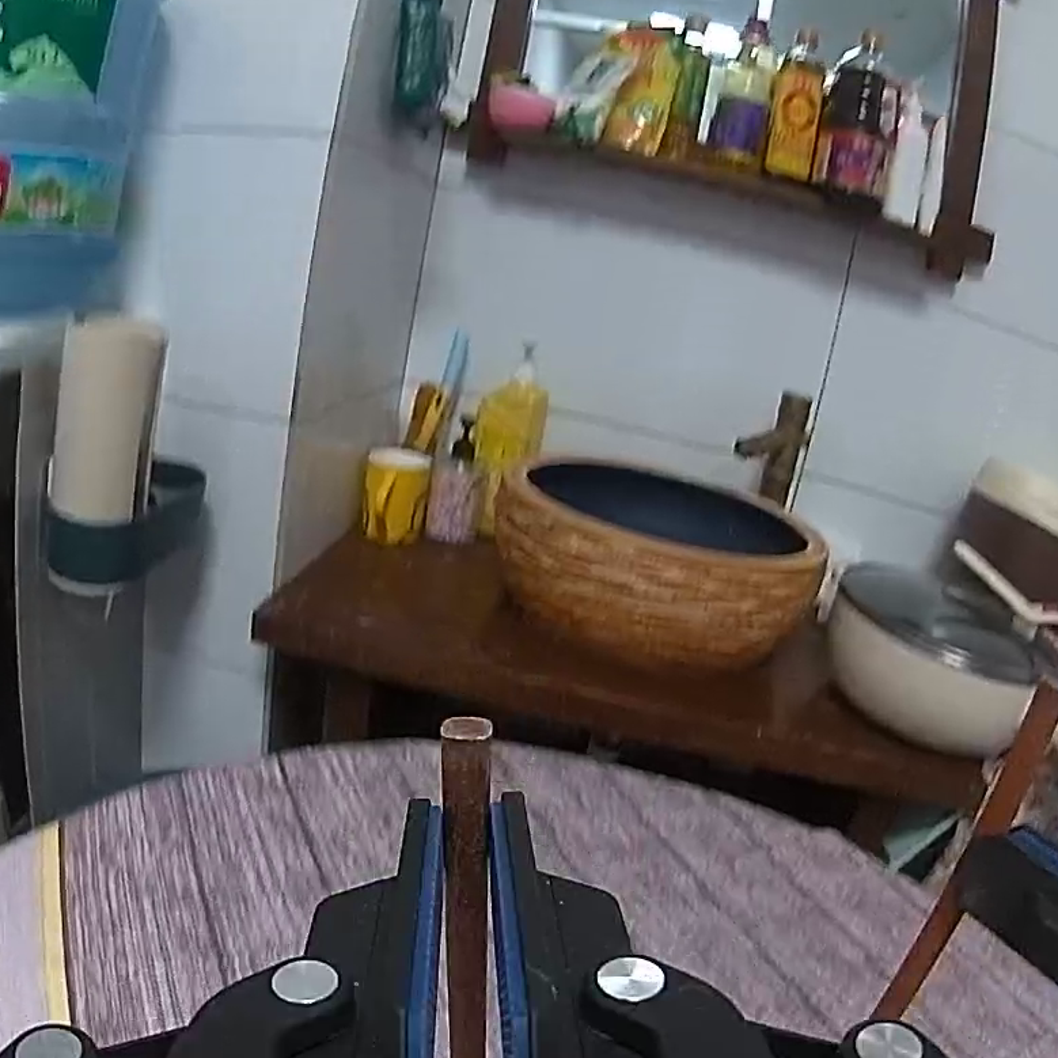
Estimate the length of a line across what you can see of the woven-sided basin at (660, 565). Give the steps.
Real size ≈ 35.8 cm
Edge pixels: (493, 524), (812, 617)
Size in the image = √((812 - 493)² + (617 - 524)²) = 332 px
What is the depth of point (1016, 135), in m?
0.864
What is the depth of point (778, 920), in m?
0.516
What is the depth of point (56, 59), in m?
0.534
